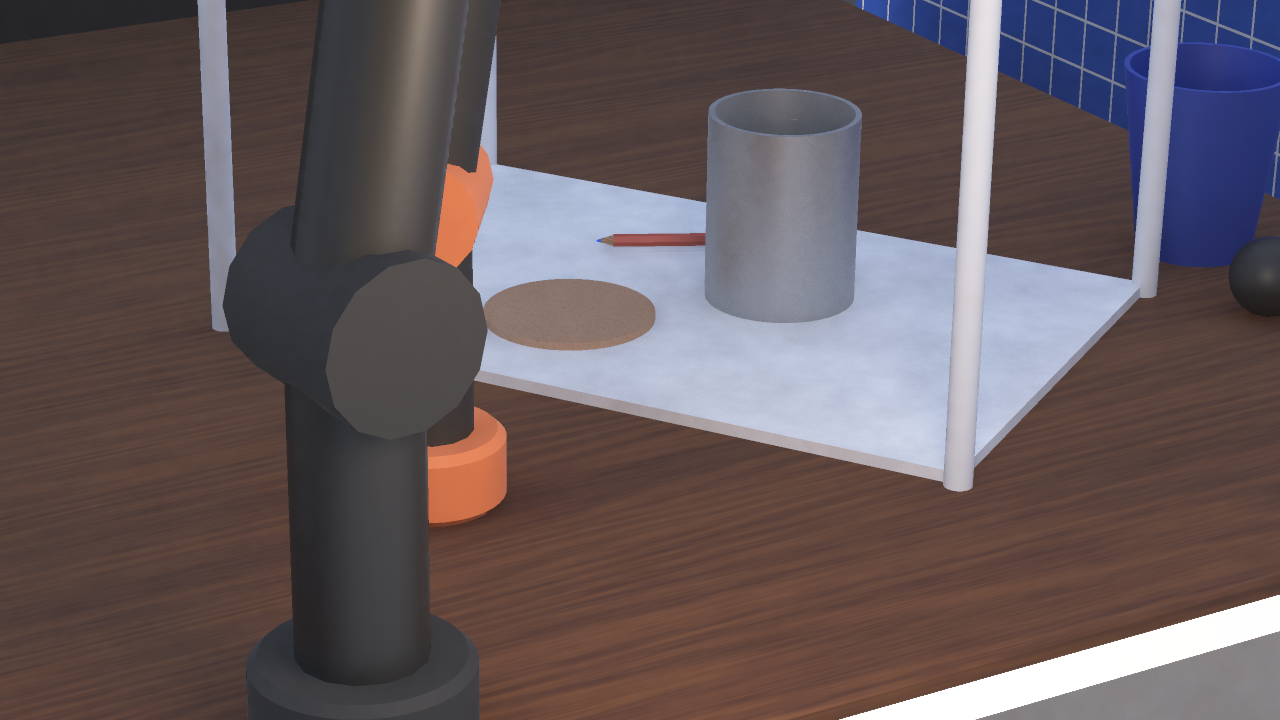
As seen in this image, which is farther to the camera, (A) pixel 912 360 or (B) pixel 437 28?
(A) pixel 912 360

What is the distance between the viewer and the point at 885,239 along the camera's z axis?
5.632 feet

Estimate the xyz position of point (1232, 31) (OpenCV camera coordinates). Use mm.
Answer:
(392, -217, 2033)

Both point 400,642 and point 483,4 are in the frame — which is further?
point 483,4

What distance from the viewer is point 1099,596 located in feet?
4.372

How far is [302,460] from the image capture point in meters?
1.151

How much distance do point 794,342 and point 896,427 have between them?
4.50 inches

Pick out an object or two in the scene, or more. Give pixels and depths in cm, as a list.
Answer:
- coaster [569,314]: 159.7 cm

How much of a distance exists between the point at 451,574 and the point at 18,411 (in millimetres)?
279

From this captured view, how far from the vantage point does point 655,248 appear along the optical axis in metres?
1.699

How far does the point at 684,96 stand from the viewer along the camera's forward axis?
1.970m

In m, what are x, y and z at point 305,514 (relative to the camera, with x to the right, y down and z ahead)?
(-0.126, 0.058, 1.160)

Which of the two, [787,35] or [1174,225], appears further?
[787,35]

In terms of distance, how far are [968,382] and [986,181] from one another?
9.7cm

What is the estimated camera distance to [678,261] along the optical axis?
168.1 centimetres

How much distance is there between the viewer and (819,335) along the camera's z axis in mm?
1586

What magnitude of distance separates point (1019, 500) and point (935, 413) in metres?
0.090

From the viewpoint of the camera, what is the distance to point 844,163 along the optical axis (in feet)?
5.186
